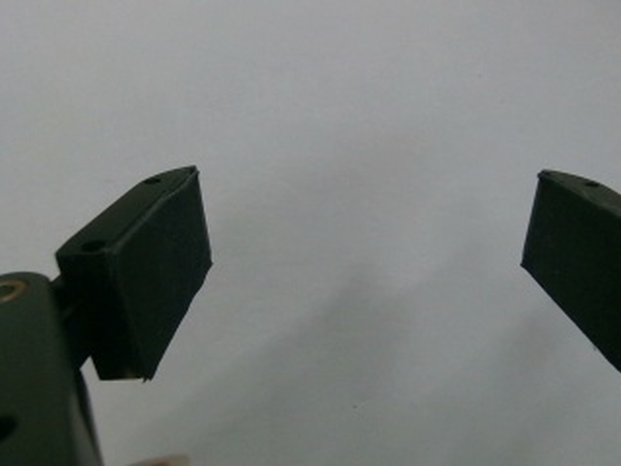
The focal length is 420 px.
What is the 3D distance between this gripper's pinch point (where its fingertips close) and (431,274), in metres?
0.046

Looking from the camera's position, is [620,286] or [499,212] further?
[499,212]

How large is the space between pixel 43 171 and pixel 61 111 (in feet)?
0.119

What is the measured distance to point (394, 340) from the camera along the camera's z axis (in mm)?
130

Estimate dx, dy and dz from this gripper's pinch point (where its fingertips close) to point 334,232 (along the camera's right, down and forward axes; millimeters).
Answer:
(-4, 4, 45)

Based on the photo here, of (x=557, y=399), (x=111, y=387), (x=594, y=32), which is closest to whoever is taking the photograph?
(x=557, y=399)

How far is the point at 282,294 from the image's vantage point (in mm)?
144

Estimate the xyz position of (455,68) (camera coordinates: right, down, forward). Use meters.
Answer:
(0.065, -0.074, 0.184)

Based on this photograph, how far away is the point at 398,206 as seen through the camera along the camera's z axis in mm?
154

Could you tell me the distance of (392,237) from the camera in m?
0.148

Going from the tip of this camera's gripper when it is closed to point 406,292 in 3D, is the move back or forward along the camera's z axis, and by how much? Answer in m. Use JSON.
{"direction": "forward", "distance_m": 0.030}

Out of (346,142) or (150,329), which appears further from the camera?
(346,142)

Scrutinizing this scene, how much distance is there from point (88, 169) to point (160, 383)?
0.102 metres

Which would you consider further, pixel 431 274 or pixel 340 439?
pixel 431 274

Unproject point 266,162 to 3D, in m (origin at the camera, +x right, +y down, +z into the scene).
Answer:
(-0.017, -0.029, 0.174)

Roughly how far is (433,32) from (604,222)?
0.509ft

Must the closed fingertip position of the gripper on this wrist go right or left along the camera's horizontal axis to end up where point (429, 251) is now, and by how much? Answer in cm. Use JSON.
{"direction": "right", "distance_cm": 2.8}

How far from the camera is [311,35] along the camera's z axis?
0.210m

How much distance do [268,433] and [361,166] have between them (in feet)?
0.328

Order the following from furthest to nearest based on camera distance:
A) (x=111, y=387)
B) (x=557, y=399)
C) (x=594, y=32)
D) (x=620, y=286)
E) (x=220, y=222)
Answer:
(x=594, y=32), (x=220, y=222), (x=111, y=387), (x=557, y=399), (x=620, y=286)

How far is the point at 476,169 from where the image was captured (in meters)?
0.157

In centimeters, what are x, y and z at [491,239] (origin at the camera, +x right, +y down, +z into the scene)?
(6.3, 0.2, 14.1)

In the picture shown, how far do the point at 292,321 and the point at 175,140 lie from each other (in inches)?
3.91

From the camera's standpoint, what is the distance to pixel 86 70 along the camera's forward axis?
0.222 meters

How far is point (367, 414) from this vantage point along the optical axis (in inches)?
4.74

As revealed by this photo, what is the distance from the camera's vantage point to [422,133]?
16.9cm

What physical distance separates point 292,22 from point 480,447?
0.675 ft
